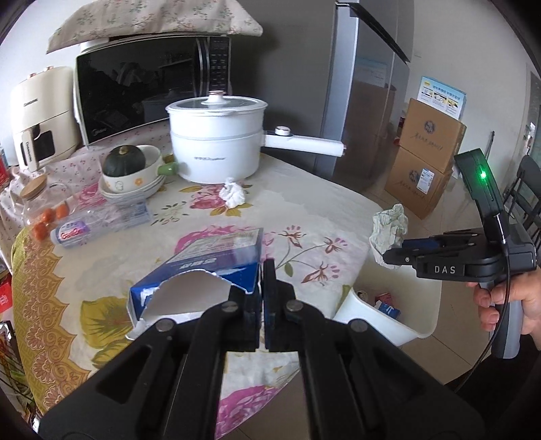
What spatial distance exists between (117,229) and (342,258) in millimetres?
409

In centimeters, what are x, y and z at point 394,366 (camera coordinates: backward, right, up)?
(-4.4, 4.4, -5.1)

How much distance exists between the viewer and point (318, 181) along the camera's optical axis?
0.513m

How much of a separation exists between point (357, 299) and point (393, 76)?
91.5 cm

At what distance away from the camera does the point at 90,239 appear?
30.0cm

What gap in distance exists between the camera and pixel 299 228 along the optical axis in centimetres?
37.0

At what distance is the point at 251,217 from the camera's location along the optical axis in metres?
0.387

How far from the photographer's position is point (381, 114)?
2.328ft

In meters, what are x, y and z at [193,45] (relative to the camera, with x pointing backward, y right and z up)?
(-0.406, -0.185, 0.455)

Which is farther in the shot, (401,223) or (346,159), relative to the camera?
(346,159)

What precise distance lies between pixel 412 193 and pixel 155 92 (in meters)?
1.263

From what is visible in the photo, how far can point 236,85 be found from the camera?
0.769 metres

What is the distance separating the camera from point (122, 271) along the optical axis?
26.3 centimetres

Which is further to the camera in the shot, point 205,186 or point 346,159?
point 346,159

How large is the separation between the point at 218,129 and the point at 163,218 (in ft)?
0.658

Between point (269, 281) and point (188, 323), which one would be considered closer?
point (188, 323)

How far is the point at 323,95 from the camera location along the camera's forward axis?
20.66 inches

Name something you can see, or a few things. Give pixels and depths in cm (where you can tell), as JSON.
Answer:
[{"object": "pot", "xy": [216, 142], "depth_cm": 38.5}, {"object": "torn blue box", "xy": [203, 264]}, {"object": "desk", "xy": [101, 270], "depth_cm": 25.6}]
